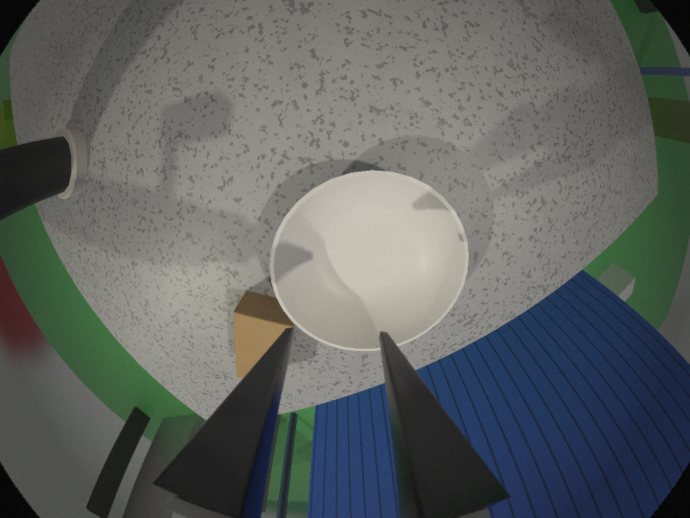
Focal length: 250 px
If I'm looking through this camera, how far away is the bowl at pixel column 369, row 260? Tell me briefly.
Estimated at 21.4 cm.

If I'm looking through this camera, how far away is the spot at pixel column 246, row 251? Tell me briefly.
Estimated at 21.4 cm.

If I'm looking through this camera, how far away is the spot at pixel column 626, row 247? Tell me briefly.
Estimated at 104.4 cm.

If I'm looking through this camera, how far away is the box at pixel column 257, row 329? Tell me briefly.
Estimated at 20.5 cm.

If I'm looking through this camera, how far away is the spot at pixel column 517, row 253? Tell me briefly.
Estimated at 21.8 cm.

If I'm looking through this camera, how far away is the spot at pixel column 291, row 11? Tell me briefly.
Estimated at 12.7 cm.

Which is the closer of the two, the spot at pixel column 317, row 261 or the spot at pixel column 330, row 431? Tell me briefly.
The nearer one is the spot at pixel column 317, row 261.

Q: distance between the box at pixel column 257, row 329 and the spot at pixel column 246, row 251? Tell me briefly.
Around 7.0 cm.

